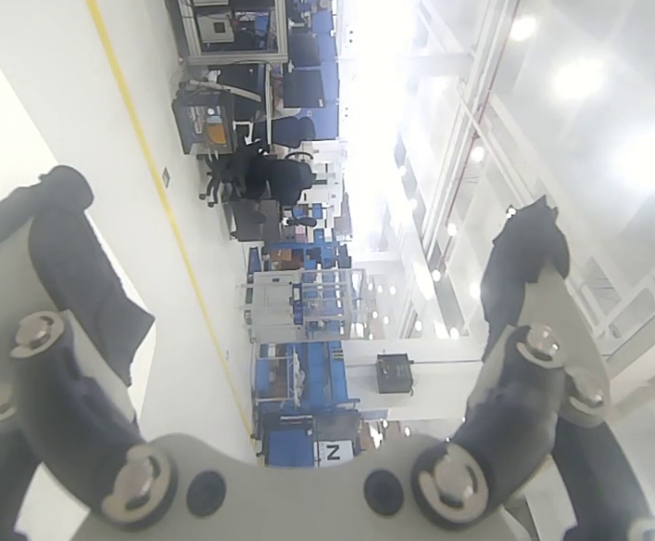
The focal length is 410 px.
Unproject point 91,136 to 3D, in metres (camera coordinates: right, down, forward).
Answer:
(-1.140, -0.650, 1.848)

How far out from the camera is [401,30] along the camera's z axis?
6.554 m

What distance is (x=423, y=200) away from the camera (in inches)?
339.09

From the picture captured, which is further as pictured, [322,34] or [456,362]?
[456,362]

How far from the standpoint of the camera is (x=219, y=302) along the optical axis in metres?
4.519

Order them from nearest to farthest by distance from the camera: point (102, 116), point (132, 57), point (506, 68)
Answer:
point (102, 116), point (132, 57), point (506, 68)

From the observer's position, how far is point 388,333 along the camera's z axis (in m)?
8.659

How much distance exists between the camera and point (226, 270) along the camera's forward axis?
4860mm

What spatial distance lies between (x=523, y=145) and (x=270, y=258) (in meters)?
4.557

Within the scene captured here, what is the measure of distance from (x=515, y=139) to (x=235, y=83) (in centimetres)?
529.9

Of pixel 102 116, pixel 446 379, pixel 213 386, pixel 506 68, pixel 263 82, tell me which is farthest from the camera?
pixel 446 379

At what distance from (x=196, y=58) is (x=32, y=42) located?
5.889ft

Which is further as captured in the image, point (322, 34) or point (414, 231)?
point (414, 231)

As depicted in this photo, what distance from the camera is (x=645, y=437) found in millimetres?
6193

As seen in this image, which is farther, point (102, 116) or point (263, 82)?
point (263, 82)

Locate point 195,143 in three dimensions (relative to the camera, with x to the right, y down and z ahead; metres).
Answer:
(-1.089, -1.063, 3.214)

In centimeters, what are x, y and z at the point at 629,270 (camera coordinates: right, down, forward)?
(388.6, -8.1, 564.1)

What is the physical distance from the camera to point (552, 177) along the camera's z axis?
20.877ft

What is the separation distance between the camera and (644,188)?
5.020 metres

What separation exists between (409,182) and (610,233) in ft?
12.004

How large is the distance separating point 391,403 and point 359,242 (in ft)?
9.347

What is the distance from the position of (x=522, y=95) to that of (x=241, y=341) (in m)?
5.802

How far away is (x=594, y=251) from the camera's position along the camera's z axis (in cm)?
606.7
